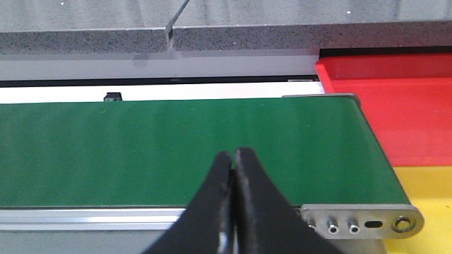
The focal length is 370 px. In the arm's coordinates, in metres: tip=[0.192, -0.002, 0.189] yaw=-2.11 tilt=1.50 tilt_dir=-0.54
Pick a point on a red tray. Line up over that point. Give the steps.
Red tray: pixel (412, 102)
Spot straight below the gripper: below the picture
Gap right in the picture ≈ 0.228 m
Gap up in the picture ≈ 0.344 m
Picture right, in the arm's axes = (cos(yaw), sin(yaw)) = (cos(-2.11), sin(-2.11)) = (-0.513, -0.858)
Picture up, in the arm's axes = (-sin(yaw), cos(yaw)) = (0.858, -0.513)
Move = gap right × picture right + gap up × picture up = 0.228 × (-0.513, -0.858) + 0.344 × (0.858, -0.513) = (0.178, -0.372) m
New position = tip + move = (0.192, -0.002) + (0.178, -0.372) = (0.370, -0.374) m
Length of the move = √(0.178² + (-0.372)²) = 0.412 m
Lined up before the move (within 0.02 m)? 0.412 ≥ 0.02, so no
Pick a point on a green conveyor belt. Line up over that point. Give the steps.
Green conveyor belt: pixel (180, 147)
Spot straight below the gripper: below the picture
Gap right in the picture ≈ -0.054 m
Gap up in the picture ≈ 0.170 m
Picture right, in the arm's axes = (cos(yaw), sin(yaw)) = (cos(-2.11), sin(-2.11)) = (-0.513, -0.858)
Picture up, in the arm's axes = (-sin(yaw), cos(yaw)) = (0.858, -0.513)
Move = gap right × picture right + gap up × picture up = -0.054 × (-0.513, -0.858) + 0.170 × (0.858, -0.513) = (0.174, -0.041) m
New position = tip + move = (0.192, -0.002) + (0.174, -0.041) = (0.366, -0.043) m
Length of the move = √(0.174² + (-0.041)²) = 0.179 m
Lined up before the move (within 0.02 m)? 0.179 ≥ 0.02, so no
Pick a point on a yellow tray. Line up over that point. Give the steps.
Yellow tray: pixel (442, 199)
Spot straight below the gripper: below the picture
Gap right in the picture ≈ 0.176 m
Gap up in the picture ≈ 0.167 m
Picture right, in the arm's axes = (cos(yaw), sin(yaw)) = (cos(-2.11), sin(-2.11)) = (-0.513, -0.858)
Picture up, in the arm's axes = (-sin(yaw), cos(yaw)) = (0.858, -0.513)
Move = gap right × picture right + gap up × picture up = 0.176 × (-0.513, -0.858) + 0.167 × (0.858, -0.513) = (0.053, -0.237) m
New position = tip + move = (0.192, -0.002) + (0.053, -0.237) = (0.245, -0.239) m
Length of the move = √(0.053² + (-0.237)²) = 0.243 m
Lined up before the move (within 0.02 m)? 0.243 ≥ 0.02, so no
